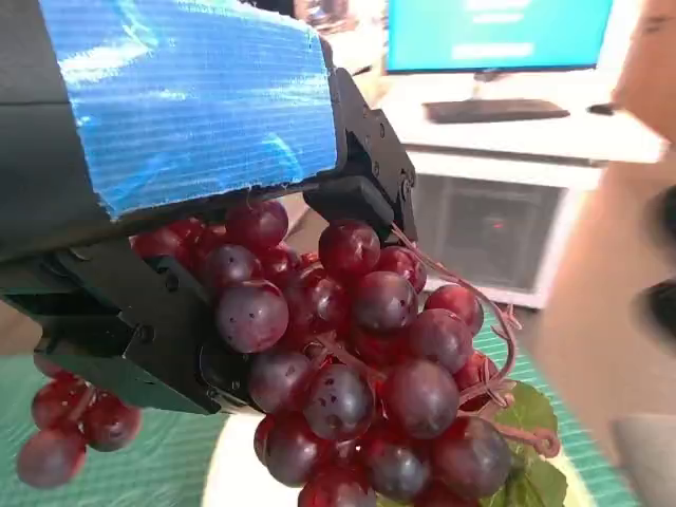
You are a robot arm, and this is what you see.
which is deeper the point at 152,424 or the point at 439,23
the point at 439,23
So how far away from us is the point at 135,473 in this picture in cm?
31.8 centimetres
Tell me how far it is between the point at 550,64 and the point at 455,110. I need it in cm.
27.6 centimetres
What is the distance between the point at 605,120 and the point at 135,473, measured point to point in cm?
141.3 centimetres
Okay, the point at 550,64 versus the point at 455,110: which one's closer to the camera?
the point at 550,64
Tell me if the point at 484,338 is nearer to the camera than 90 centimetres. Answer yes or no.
yes
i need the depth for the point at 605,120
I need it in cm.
120.3 centimetres
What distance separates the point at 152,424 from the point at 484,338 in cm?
33.8 centimetres
